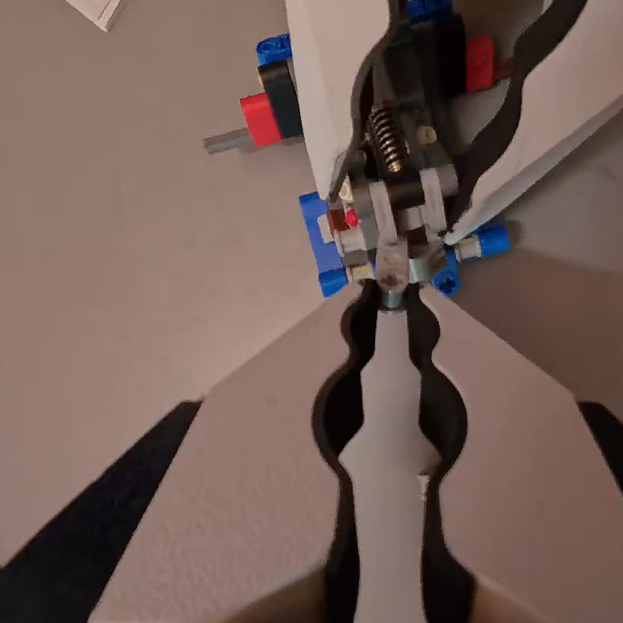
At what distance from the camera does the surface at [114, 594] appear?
About 2.7 in.
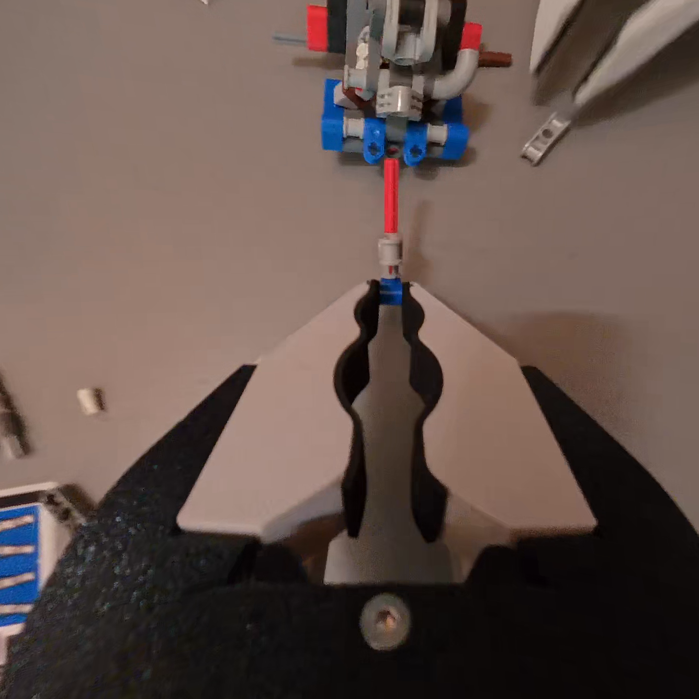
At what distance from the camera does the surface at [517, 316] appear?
About 6.3 in.
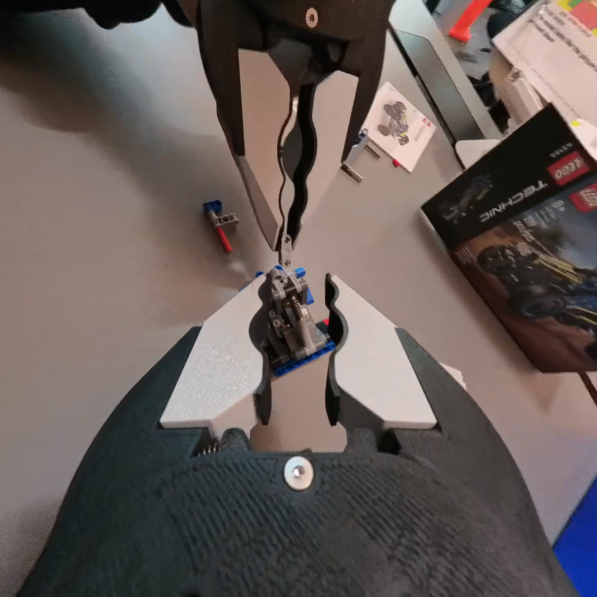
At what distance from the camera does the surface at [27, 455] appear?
About 5.5 in.
